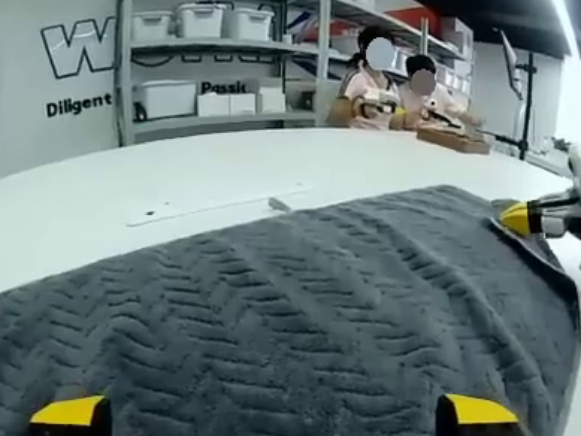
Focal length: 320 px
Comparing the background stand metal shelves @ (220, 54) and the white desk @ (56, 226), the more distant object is the background stand metal shelves.
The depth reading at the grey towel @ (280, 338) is 0.6ft.
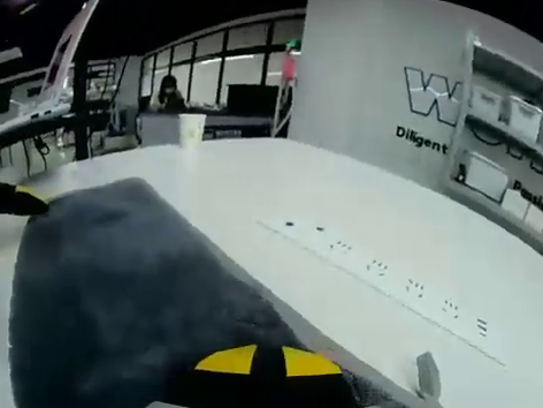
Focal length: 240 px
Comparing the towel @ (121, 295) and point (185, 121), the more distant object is point (185, 121).
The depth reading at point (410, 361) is 0.4ft.
